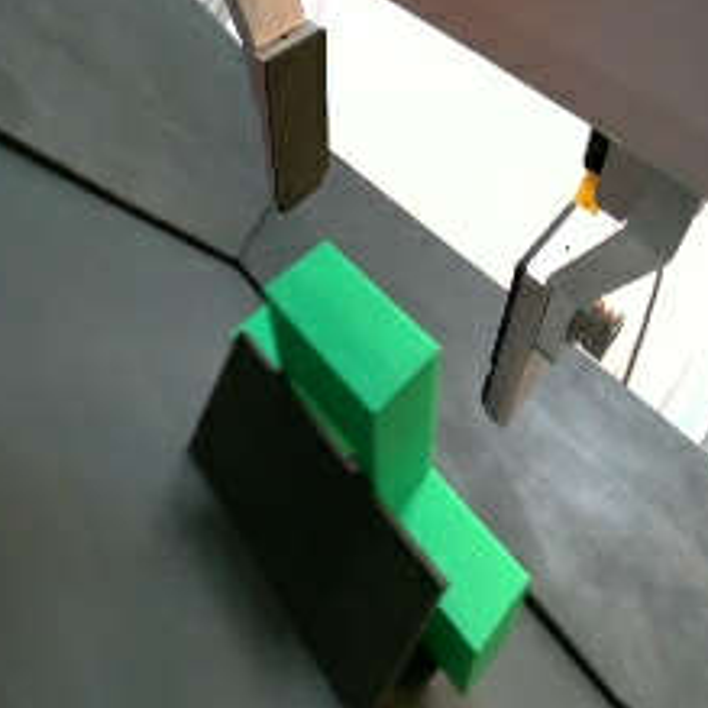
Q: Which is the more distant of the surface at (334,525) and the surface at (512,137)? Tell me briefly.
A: The surface at (512,137), I'd say.
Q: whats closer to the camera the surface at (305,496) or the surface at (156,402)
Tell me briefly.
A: It's the surface at (305,496).
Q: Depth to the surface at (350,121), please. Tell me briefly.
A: The surface at (350,121) sits about 81.9 cm away.
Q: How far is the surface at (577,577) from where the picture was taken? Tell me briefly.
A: Maybe 36.2 cm.
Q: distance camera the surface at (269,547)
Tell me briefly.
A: The camera is 19.5 cm from the surface at (269,547).
